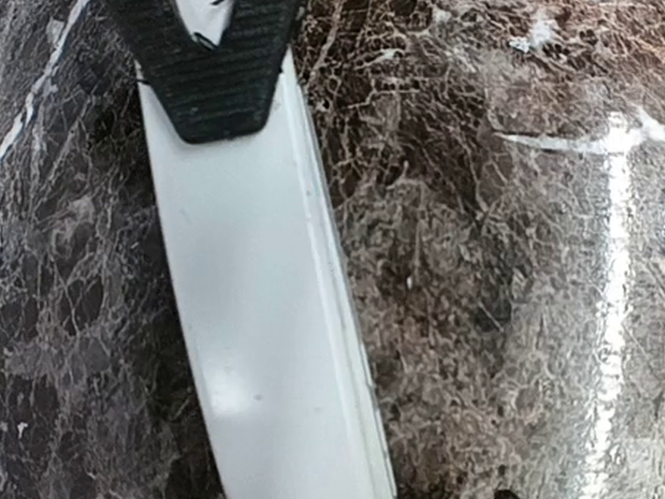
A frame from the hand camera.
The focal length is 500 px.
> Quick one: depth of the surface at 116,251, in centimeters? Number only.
13.7
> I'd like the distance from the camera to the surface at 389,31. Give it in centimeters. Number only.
13.7
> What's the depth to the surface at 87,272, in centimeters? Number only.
13.8
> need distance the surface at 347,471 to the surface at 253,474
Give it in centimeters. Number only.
1.7
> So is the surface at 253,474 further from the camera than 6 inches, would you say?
nope
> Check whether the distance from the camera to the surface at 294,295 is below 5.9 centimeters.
nope
